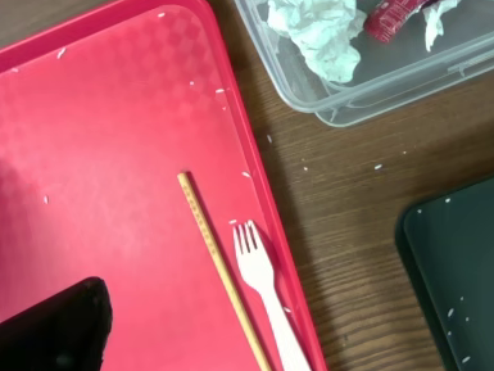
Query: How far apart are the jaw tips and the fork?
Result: 24.7 cm
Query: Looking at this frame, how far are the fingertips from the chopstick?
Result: 26.4 cm
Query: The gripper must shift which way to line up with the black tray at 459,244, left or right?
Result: Right
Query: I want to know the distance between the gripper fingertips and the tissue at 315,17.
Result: 23.5 cm
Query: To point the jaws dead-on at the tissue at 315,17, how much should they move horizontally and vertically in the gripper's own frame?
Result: Right by 0.2 cm, up by 3.2 cm
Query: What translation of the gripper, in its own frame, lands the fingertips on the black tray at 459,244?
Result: Right by 11.3 cm, down by 12.7 cm, forward by 18.4 cm
